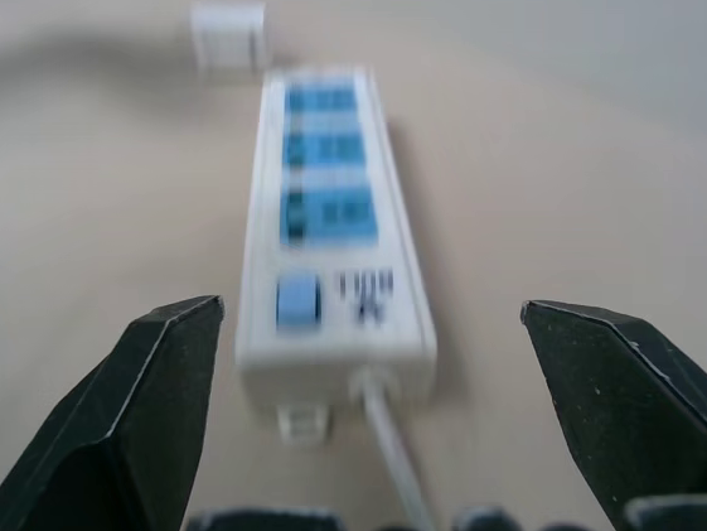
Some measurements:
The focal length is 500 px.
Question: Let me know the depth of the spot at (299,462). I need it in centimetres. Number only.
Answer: 15.8

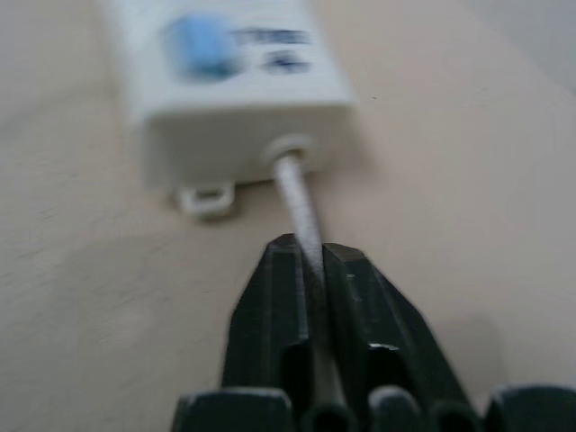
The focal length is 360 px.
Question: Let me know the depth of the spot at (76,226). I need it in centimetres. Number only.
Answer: 10.8

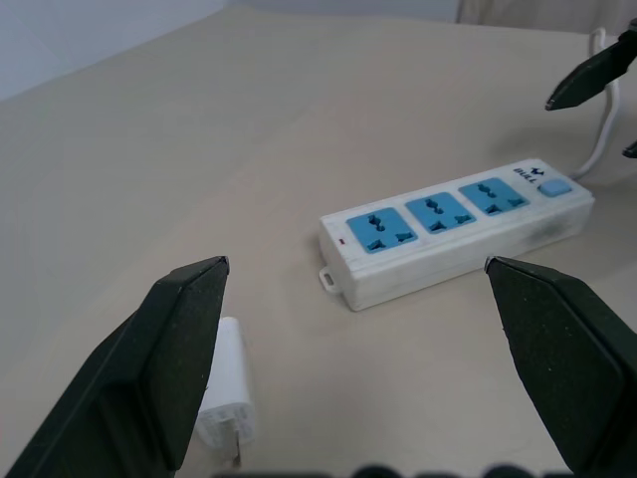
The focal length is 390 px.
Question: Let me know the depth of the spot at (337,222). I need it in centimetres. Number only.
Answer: 25.6

